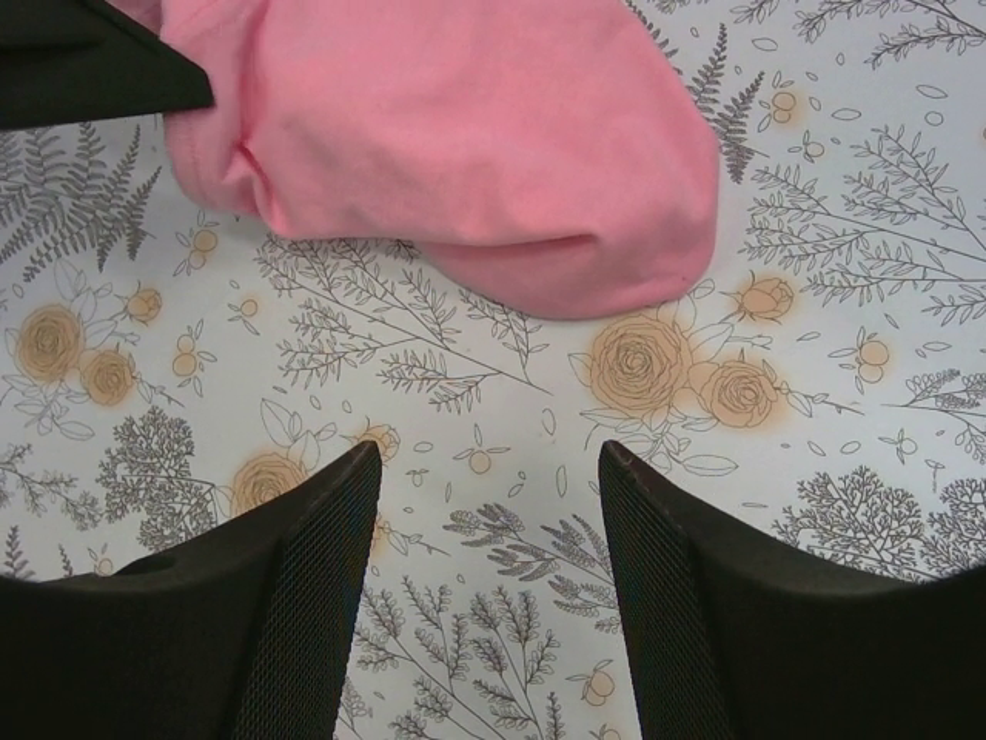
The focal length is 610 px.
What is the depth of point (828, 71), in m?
0.246
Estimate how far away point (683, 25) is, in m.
0.260
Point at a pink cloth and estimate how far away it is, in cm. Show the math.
Location: (521, 137)
Opposite edges: (173, 159), (717, 159)
Size in the image = 717 − 173 = 544 px
Real size ≈ 21.4 cm
Distance = focal length × real size ÷ size in the image = 610 × 21.4 ÷ 544 = 24.0 cm
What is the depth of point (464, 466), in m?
0.256
